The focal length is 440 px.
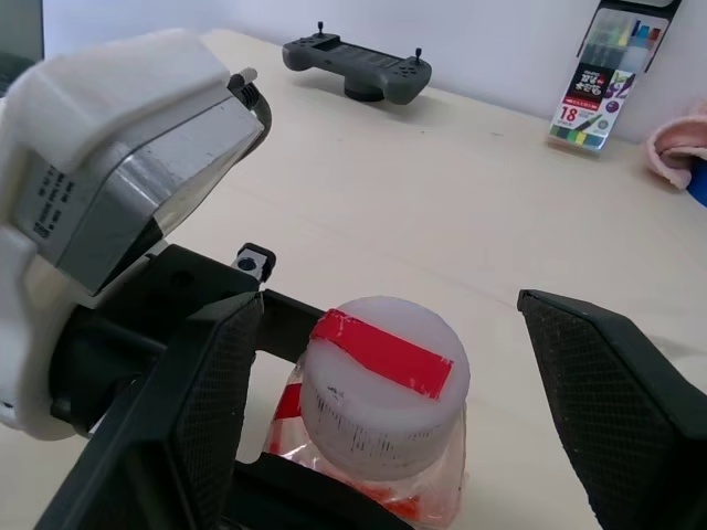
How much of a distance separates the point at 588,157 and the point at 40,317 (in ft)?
1.953

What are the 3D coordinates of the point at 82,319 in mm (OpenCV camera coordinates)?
(-63, 13, 102)

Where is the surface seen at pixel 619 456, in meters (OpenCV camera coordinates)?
(0.042, 0.029, 0.066)

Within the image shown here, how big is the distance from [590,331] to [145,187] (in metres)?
0.080

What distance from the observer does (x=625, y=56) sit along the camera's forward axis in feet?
1.614

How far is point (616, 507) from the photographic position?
0.218 ft

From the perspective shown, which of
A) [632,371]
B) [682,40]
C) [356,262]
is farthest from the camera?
[682,40]

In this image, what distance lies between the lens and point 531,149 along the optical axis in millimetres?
543

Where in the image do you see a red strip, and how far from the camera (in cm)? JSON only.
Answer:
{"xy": [381, 371], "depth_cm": 9.7}

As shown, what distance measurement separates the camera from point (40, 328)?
0.309ft

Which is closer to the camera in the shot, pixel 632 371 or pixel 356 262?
pixel 632 371

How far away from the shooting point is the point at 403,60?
0.585m

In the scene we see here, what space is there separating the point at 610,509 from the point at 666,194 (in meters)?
0.534

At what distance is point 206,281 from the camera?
12.2cm

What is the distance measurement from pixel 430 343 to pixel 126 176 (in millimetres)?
72

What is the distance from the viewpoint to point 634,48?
19.23 inches

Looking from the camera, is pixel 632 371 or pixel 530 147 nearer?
pixel 632 371

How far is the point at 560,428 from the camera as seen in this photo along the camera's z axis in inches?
3.34
